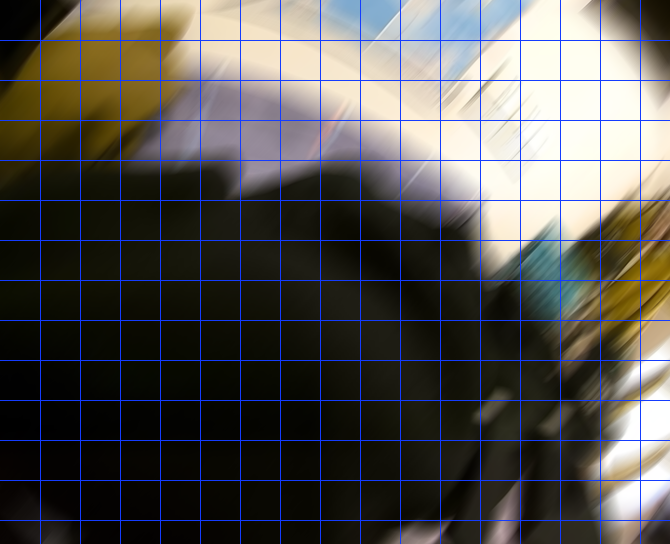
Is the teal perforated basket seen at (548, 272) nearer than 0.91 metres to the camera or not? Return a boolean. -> true
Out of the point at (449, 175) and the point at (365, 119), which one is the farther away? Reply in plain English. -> I'd go with the point at (449, 175).
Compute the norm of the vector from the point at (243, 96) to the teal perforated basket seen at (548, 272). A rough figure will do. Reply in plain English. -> approx 0.88 metres
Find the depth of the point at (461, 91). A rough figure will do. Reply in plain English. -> Looks like 0.28 metres.
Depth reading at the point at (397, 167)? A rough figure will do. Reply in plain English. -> That's 0.38 metres.
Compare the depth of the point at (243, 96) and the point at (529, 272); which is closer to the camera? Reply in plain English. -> The point at (243, 96) is closer to the camera.
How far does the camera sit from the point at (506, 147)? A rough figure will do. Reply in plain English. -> Depth: 0.37 metres.
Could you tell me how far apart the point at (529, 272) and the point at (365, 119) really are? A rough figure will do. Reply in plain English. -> Estimated: 0.72 metres.
